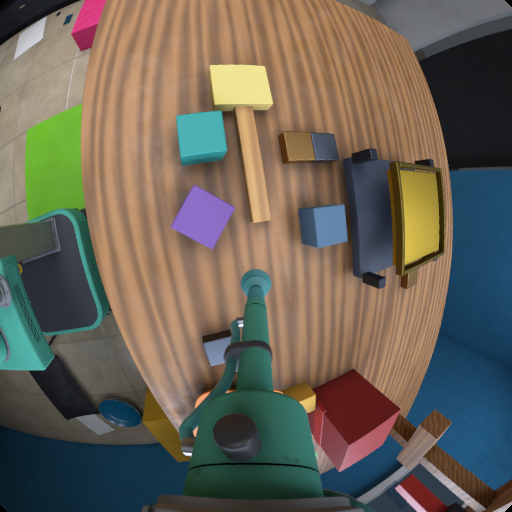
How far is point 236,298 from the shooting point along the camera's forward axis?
33.8 centimetres

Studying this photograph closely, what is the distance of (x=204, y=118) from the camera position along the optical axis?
0.23m

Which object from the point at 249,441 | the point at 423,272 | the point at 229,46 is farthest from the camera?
the point at 423,272

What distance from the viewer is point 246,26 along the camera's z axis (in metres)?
0.25

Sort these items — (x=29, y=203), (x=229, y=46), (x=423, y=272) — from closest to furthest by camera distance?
(x=229, y=46) → (x=423, y=272) → (x=29, y=203)

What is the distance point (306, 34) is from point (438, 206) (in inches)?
18.34

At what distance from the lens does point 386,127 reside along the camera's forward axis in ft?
1.23

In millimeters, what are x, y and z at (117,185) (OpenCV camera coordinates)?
(-200, -102, 255)

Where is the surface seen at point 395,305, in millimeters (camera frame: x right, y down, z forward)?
(366, 130, 473)

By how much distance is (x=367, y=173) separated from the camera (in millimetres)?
334

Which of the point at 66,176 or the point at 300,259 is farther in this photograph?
the point at 66,176

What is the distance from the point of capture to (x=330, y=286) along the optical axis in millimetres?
390

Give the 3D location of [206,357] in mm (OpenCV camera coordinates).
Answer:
(-86, 177, 341)

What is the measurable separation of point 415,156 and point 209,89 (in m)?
0.52

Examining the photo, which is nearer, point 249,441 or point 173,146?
point 249,441

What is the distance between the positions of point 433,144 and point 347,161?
17.68 inches

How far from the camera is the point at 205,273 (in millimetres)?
317

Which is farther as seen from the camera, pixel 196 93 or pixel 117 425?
pixel 117 425

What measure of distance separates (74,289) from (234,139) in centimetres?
88.4

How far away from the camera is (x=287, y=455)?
41mm

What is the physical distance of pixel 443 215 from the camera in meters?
0.32

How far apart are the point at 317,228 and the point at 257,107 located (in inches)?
8.24

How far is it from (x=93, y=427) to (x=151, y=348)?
184.8 centimetres
